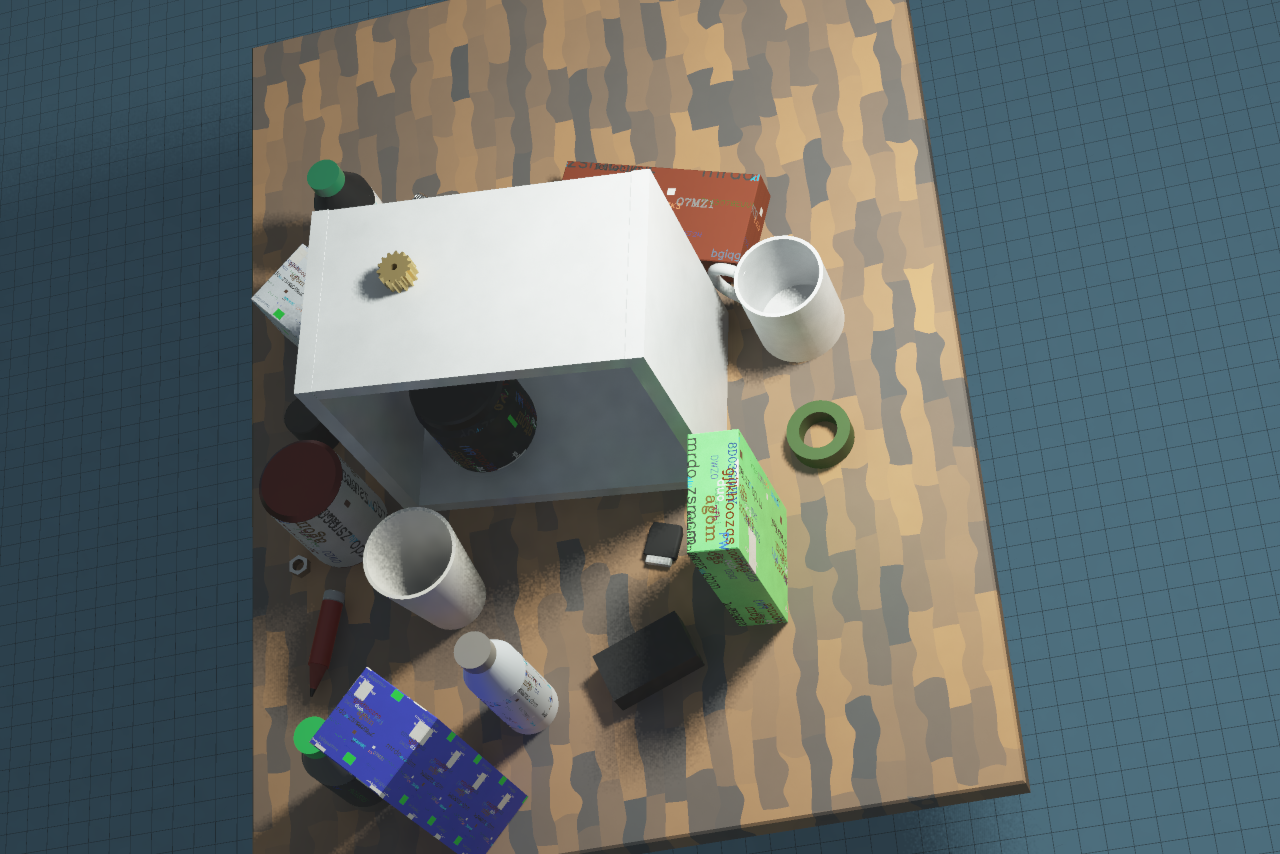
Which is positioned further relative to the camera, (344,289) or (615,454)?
(615,454)

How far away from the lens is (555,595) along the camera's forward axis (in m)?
1.957

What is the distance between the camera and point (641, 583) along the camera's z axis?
6.364ft

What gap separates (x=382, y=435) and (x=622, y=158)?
0.359 m

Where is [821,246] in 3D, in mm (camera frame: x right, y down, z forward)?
(155, -154, 2024)

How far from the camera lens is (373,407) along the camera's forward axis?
6.349 feet

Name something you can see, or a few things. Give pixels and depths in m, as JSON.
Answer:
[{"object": "marker", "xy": [324, 636], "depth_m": 1.983}, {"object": "box", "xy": [418, 765], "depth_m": 1.724}]

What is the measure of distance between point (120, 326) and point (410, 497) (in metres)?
1.399

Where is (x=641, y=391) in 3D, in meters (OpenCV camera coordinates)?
(0.001, -0.030, 1.998)

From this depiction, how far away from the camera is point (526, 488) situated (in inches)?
78.37

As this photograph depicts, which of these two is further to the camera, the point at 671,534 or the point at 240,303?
the point at 240,303

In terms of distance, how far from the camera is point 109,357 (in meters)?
3.261

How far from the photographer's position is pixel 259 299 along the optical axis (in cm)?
207.9

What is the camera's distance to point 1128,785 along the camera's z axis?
8.584ft

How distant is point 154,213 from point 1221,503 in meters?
1.539

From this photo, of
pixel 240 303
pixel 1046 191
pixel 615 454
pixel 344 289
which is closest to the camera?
pixel 344 289

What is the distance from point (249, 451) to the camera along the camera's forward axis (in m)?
3.131

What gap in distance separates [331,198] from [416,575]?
33.9 centimetres
